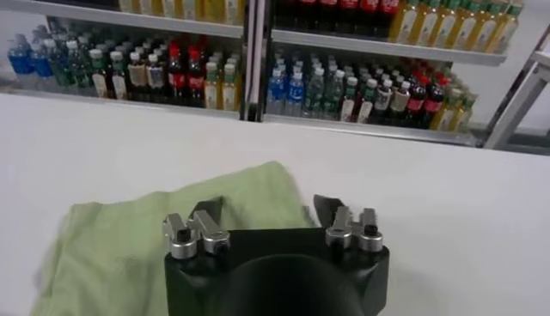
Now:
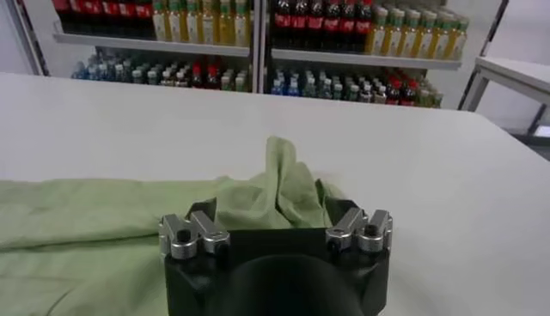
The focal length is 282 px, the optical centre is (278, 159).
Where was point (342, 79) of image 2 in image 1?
[356, 70]
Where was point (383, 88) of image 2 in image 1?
[407, 85]
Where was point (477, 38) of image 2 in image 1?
[534, 28]
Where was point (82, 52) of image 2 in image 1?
[26, 21]
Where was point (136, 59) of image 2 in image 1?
[97, 34]
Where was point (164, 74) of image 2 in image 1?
[133, 56]
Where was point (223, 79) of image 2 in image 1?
[209, 66]
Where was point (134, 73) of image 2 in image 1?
[93, 53]
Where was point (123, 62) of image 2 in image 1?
[78, 37]
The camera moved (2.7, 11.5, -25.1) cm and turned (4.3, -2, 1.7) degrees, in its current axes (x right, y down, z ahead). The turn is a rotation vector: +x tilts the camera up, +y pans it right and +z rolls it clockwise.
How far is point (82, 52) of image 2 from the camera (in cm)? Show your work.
In image 1: (26, 21)
Lens distortion: small
Without the rotation = (26, 21) rotated by (-4.3, 2, -1.7) degrees = (47, 57)
Parallax in x = 47 - 82 = -35 px
Pixels from centre = 47 - 278 = -231 px
Depth = (focal length * move right - pixels from centre * move ahead) / parallax = (282 * 2.7 - (-231) * (-25.1)) / (-35) = (761.4 - 5798.1) / (-35) = -5036.7 / (-35) = 143.9 cm
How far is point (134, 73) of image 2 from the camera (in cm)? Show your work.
In image 1: (93, 53)
Lens distortion: small
Without the rotation = (93, 53) rotated by (-4.3, 2, -1.7) degrees = (108, 84)
Parallax in x = 108 - 134 = -26 px
Pixels from centre = 108 - 278 = -170 px
Depth = (focal length * move right - pixels from centre * move ahead) / parallax = (282 * 2.7 - (-170) * (-25.1)) / (-26) = (761.4 - 4267) / (-26) = -3505.6 / (-26) = 134.8 cm
